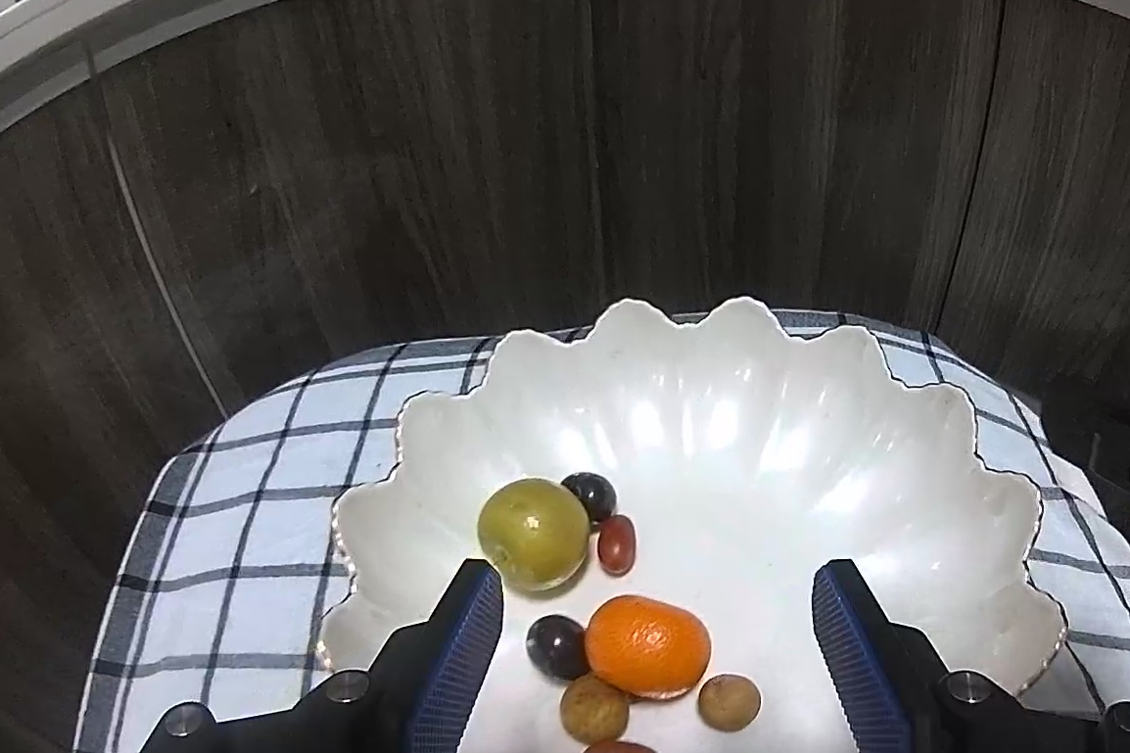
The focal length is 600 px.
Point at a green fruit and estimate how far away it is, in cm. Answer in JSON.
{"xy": [530, 525], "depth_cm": 23.8}
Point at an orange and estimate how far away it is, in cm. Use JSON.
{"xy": [650, 648], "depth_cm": 20.2}
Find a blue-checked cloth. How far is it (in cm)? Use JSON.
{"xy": [231, 573], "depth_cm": 26.3}
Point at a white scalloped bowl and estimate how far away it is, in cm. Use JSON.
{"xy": [759, 453], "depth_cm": 31.1}
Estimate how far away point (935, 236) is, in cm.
41.3
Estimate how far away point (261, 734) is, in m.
0.064
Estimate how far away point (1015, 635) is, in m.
0.182
